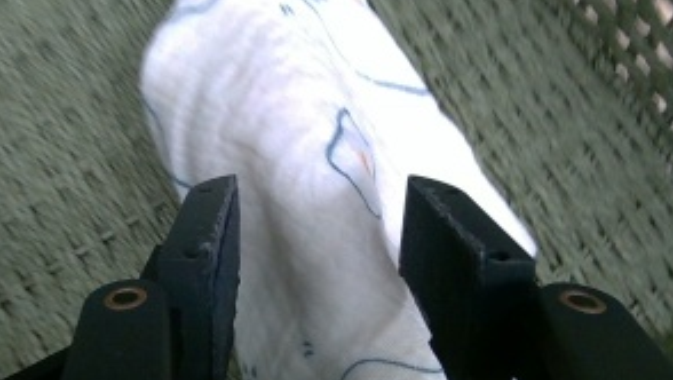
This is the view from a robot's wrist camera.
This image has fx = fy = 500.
- How far does the surface at [669, 143] lie from the point of view of this shot (m)?
- roughly 0.204m
- Does the gap between the lens and the surface at [664, 298] exceed 0.3m?
- no
- camera to the surface at [637, 271] distance pls
(in m)
- roughly 0.203m
- what is distance of the surface at [21, 14] to the camera
(in m)
- roughly 0.179m
